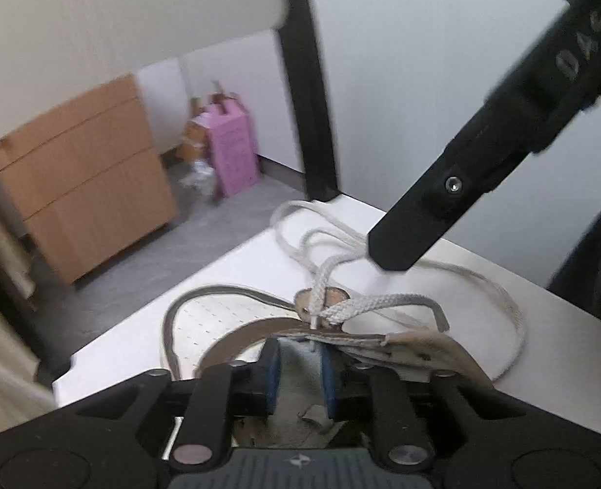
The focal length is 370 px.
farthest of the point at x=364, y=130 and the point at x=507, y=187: the point at x=364, y=130
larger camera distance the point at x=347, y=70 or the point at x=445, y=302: the point at x=347, y=70
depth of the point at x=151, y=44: 21.9 cm
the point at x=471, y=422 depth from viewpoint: 6.3 cm
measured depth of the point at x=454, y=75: 52.8 cm
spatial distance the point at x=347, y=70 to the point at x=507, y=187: 39.9 cm
